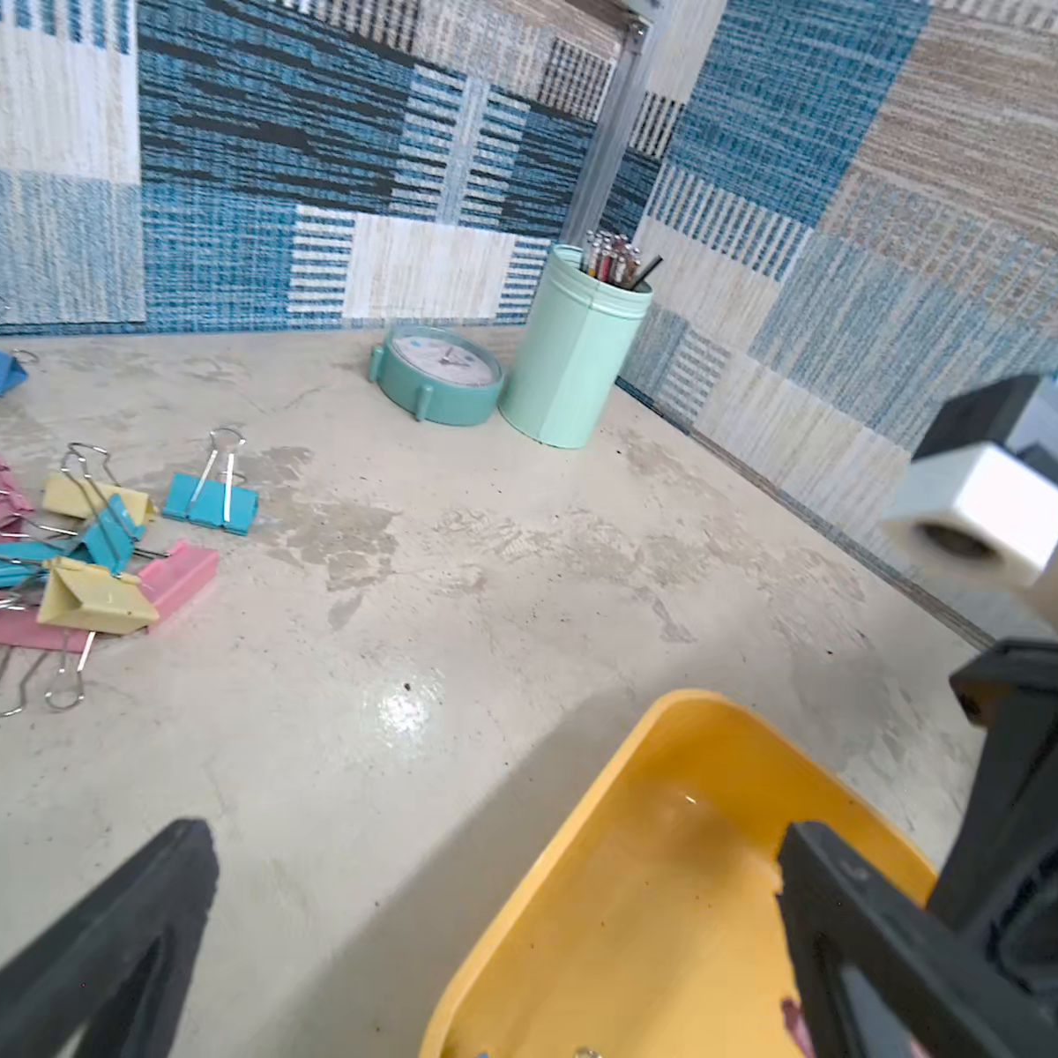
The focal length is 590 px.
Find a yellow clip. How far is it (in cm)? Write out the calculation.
Pixel: (92, 600)
Edge pixels: (95, 630), (104, 567)
Apparent size = sqrt((104 - 95)**2 + (630 - 567)**2) = 64 px
Actual size ~ 2.8 cm
Distance from the camera = focal length * actual size / apparent size = 590 * 2.8 / 64 = 25.8 cm
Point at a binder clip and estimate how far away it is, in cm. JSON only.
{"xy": [204, 501], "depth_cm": 36.6}
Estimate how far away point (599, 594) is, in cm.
44.3
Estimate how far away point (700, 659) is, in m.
0.424
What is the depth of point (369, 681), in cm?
32.4
